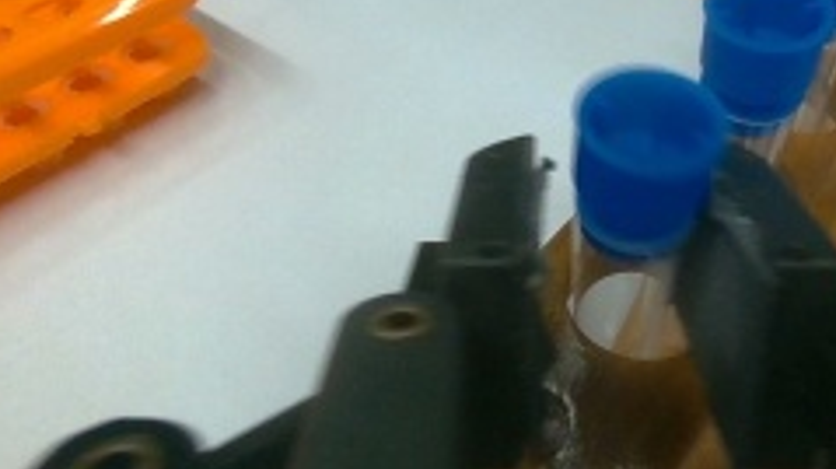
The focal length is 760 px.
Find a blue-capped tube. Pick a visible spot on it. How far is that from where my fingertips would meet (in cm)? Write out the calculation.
Where the fingertips would meet: at (593, 207), depth ≈ 11.2 cm
Blue-capped tube: at (652, 120), depth ≈ 8.4 cm
Forward = object depth - fingertip depth = 8.4 - 11.2 = -2.8 cm
Right of the fingertips ≈ 0.4 cm
Down from the fingertips ≈ -1.1 cm
Straight-line distance = √(forward² + right² + down²) = √((-2.8)² + 0.4² + (-1.1)²) = 3.0 cm
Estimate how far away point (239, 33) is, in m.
0.311
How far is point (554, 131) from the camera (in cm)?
26.9
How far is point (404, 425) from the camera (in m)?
0.057
